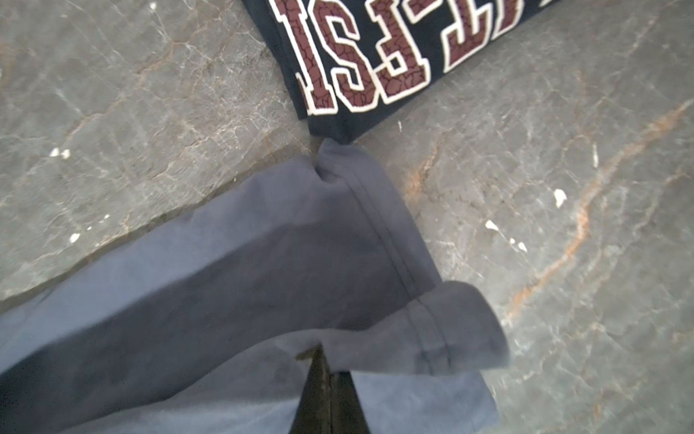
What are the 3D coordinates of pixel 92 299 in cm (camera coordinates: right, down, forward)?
(-16.5, 5.0, 15.2)

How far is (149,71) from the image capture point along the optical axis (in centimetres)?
15.7

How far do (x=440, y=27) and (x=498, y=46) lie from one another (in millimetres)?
67

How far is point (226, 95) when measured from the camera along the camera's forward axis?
0.16 meters

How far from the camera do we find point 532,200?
17.3 cm

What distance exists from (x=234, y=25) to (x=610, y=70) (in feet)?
0.80

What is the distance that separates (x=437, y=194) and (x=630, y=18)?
0.16 metres

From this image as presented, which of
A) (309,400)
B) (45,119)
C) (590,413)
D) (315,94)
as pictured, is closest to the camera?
(309,400)

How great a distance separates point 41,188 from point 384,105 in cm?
22.7

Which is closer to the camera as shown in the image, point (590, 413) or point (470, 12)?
point (470, 12)

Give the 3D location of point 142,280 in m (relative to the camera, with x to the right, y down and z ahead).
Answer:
(-0.133, 0.038, 0.154)

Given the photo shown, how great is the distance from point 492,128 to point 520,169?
31 millimetres

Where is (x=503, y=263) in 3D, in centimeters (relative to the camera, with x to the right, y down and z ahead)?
(10.3, 2.9, 17.3)

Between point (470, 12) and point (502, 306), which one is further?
point (502, 306)

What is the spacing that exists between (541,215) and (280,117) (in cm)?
18.2

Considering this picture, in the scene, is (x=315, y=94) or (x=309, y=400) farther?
(x=315, y=94)

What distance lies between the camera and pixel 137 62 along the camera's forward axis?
0.512 ft

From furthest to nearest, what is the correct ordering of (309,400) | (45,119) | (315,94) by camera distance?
(45,119) > (315,94) > (309,400)

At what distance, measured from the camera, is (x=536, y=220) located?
17.3 centimetres

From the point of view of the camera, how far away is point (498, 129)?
17.0 centimetres

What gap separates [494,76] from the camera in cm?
16.9

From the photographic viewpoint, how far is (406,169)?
6.60 inches

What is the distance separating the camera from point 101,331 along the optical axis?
0.15m
